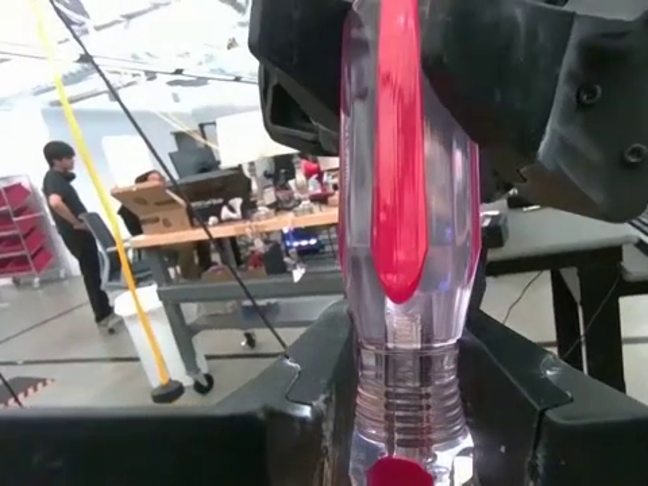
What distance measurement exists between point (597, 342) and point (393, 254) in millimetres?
1036

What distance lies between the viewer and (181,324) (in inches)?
100.15

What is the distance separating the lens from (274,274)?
2179 mm

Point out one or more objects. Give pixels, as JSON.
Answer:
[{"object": "clear red handle", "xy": [404, 203]}]

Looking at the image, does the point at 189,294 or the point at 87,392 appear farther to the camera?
the point at 87,392

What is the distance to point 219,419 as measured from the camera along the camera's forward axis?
0.117 ft

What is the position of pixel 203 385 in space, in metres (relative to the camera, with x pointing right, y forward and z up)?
(-0.702, 2.643, -0.839)

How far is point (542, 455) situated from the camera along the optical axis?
0.06 meters

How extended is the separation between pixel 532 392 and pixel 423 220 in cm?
3.7

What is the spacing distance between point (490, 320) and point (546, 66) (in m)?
0.05

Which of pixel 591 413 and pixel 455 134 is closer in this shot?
pixel 591 413

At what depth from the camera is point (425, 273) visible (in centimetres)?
8.5

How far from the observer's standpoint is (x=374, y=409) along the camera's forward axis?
0.293 feet

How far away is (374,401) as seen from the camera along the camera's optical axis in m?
0.09

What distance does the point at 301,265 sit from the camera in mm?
2102

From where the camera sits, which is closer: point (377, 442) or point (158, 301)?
point (377, 442)

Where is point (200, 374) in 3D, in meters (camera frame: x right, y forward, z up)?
(-0.715, 2.637, -0.773)

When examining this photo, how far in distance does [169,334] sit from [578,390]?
2.76 metres
